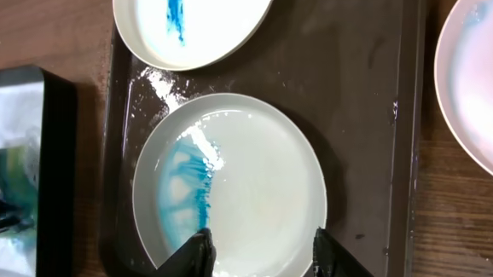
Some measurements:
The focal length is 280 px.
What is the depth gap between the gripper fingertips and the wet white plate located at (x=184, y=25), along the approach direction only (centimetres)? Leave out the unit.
23
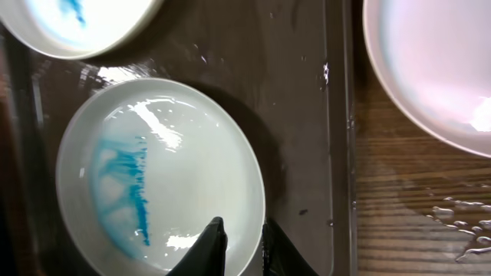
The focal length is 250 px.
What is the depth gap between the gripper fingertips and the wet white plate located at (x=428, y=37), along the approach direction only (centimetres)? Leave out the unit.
10
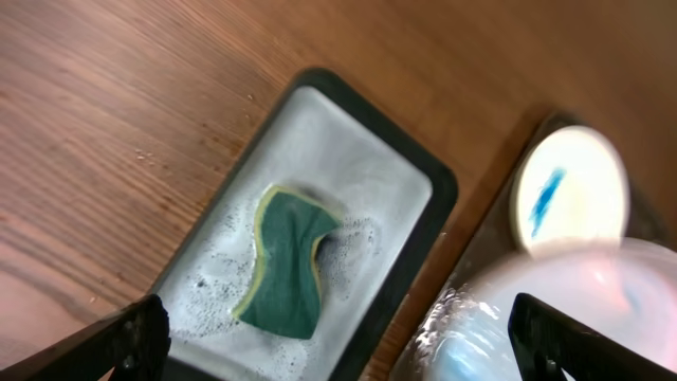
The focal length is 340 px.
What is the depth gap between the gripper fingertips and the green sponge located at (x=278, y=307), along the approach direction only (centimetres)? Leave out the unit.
14
